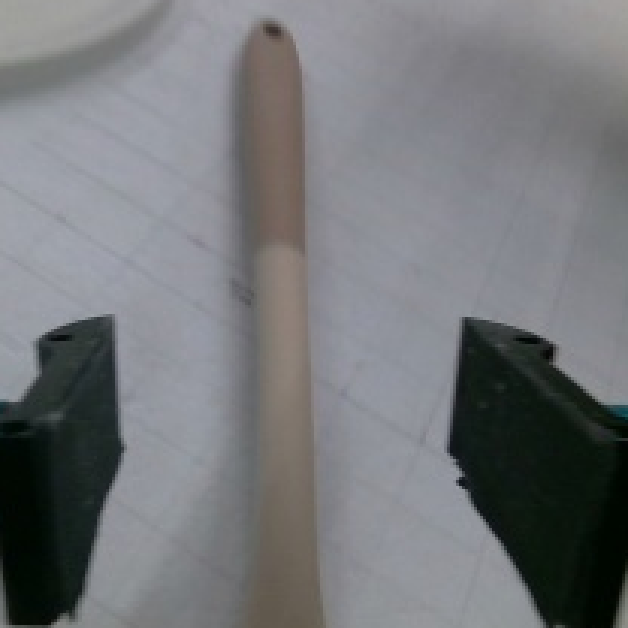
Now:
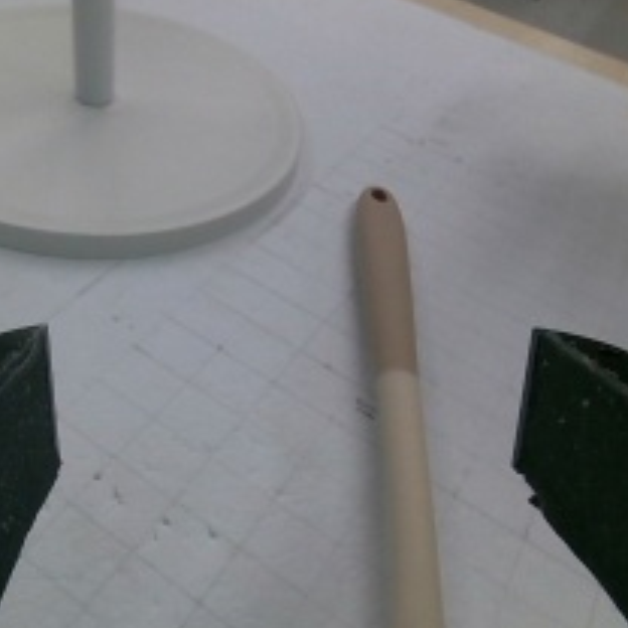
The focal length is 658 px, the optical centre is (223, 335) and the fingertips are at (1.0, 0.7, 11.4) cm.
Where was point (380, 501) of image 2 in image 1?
[253, 406]
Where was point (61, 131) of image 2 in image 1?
out of view
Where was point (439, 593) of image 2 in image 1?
[316, 514]
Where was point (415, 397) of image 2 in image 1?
[300, 278]
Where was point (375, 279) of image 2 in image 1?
[262, 137]
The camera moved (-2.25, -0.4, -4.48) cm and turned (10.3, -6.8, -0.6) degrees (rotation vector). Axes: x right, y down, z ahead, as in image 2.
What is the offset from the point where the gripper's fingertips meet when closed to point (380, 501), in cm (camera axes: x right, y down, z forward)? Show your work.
Match in image 1: (253, 406)
Lens distortion: small
Corrected for the turn = (253, 406) rotated by (-10.3, 6.8, 0.6) degrees = (333, 532)
Parallax in x = 333 - 380 = -47 px
Pixels from centre = 333 - 223 = 110 px
Depth = (focal length · move right - pixels from centre · move ahead) / parallax = (658 · (-2.25) - 110 · (-4.48)) / (-47) = (-1480.5 - (-492.8)) / (-47) = -987.7 / (-47) = 21.0 cm
Right of the camera = (x - centre x) · depth / focal length = (380 - 223) · 21.0 / 658 = 5.0 cm
Down from the camera = (y - centre y) · depth / focal length = (501 - 335) · 21.0 / 658 = 5.3 cm
Offset = (right, down, depth) - fingertips = (5.0, 5.3, 21.0) - (1.0, 0.7, 11.4) = (4.0, 4.6, 9.6) cm
Between the fingers? no
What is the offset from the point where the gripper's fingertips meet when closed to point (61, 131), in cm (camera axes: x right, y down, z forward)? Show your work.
Match in image 1: out of view, so can't triangulate
Depth by eye ≈ 30.3 cm
Right of the camera = (x - centre x) · depth / focal length = (61 - 223) · 30.3 / 658 = -7.5 cm
Down from the camera = (y - centre y) · depth / focal length = (131 - 335) · 30.3 / 658 = -9.4 cm
Offset = (right, down, depth) - fingertips = (-7.5, -9.4, 30.3) - (1.0, 0.7, 11.4) = (-8.5, -10.1, 18.9) cm
Between the fingers? no
